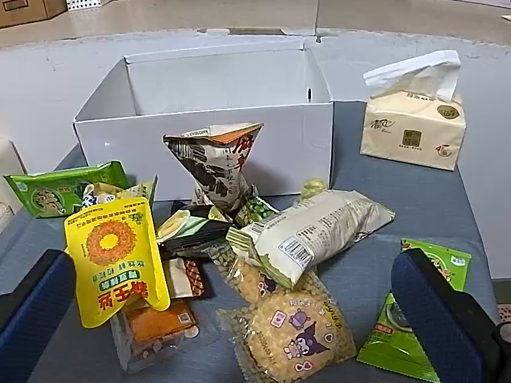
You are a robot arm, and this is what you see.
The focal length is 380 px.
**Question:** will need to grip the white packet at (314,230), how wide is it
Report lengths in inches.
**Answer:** Approximately 2.2 in.

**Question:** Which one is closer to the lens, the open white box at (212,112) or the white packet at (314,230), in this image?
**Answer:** I'd say the white packet.

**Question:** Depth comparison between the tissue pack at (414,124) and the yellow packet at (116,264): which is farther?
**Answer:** The tissue pack lies farther out.

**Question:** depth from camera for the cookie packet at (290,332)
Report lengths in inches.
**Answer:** I'd say 10.5 in.

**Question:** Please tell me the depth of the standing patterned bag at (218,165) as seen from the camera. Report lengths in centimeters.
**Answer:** 32.3 cm.

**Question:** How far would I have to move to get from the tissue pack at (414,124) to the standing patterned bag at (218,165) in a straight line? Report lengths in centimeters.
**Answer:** It's about 26.4 cm.

